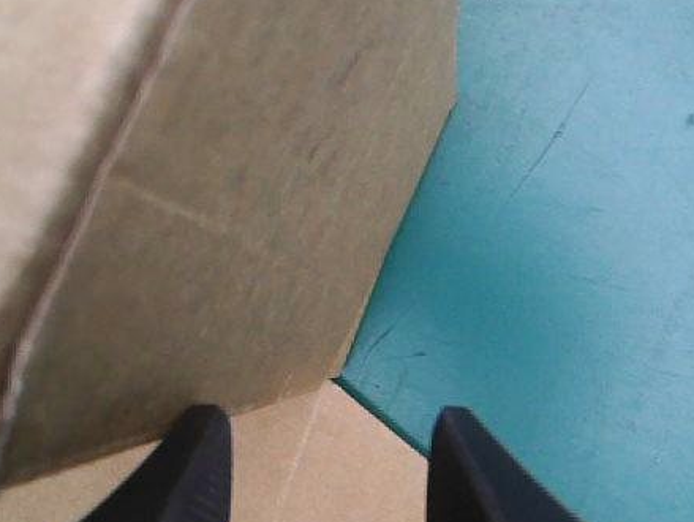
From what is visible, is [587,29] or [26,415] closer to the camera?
[26,415]

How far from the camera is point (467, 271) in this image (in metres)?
0.249

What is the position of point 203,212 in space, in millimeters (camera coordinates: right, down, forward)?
(-16, -5, 84)

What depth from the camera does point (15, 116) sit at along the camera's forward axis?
2.51 inches

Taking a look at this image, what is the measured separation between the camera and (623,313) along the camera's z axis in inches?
9.48

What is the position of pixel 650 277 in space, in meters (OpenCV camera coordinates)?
(0.091, 0.005, 0.238)

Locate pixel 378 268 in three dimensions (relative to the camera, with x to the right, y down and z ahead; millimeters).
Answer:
(10, 2, 240)

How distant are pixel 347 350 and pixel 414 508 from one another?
57 millimetres

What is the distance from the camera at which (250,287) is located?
11.3 cm

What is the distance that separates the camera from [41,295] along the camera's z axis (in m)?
0.064

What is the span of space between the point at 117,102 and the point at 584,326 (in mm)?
205

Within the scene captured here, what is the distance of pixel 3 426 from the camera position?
0.226 ft

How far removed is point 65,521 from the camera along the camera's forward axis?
0.925 feet

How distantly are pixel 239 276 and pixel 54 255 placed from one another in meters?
0.044

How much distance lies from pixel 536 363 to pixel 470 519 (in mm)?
159

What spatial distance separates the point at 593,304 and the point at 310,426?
0.325ft

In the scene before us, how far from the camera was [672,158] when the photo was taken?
0.234 meters

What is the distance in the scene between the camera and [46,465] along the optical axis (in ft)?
0.261

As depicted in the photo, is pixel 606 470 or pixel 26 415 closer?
pixel 26 415

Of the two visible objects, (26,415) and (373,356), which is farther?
(373,356)

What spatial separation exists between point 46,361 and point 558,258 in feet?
0.647
